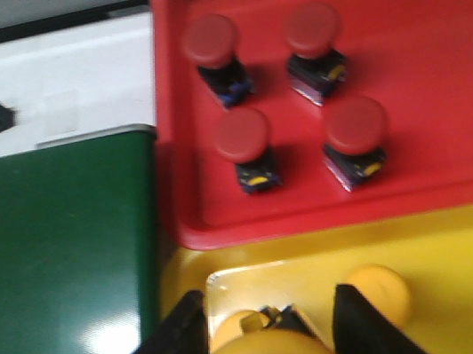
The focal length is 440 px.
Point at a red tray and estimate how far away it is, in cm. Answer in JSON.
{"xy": [459, 70], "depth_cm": 34.0}
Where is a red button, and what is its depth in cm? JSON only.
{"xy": [313, 26], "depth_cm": 28.6}
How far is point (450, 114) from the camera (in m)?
0.331
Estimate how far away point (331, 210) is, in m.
0.290
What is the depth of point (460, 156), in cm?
32.1
